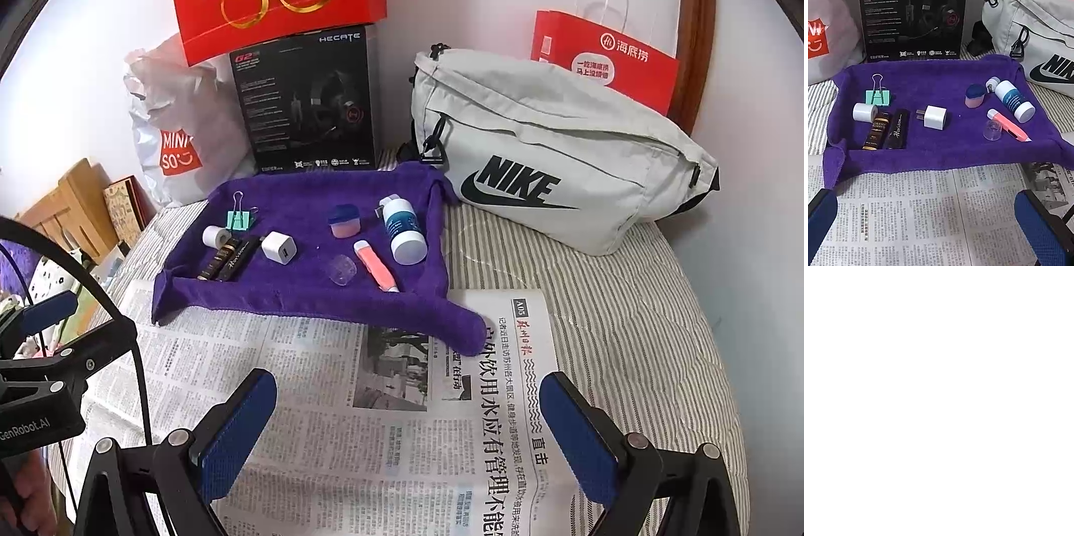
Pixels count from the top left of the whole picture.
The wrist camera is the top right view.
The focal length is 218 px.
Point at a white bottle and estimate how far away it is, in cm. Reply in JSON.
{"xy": [1014, 100], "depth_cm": 33.2}
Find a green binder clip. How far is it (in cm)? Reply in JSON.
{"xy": [878, 96], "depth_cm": 35.7}
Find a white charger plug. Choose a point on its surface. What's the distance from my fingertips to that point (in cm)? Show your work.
Where the fingertips would meet: at (925, 187), depth ≈ 13.1 cm
White charger plug: at (935, 117), depth ≈ 31.1 cm
Forward = object depth - fingertip depth = 31.1 - 13.1 = 18.0 cm
Right of the fingertips ≈ 1.4 cm
Down from the fingertips ≈ -5.3 cm
Total distance = √(forward² + right² + down²) = √(18.0² + 1.4² + (-5.3)²) = 18.8 cm
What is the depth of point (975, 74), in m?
0.408
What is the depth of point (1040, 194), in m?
0.259
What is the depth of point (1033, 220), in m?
0.084
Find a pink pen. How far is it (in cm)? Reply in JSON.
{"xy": [1009, 130], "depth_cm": 32.0}
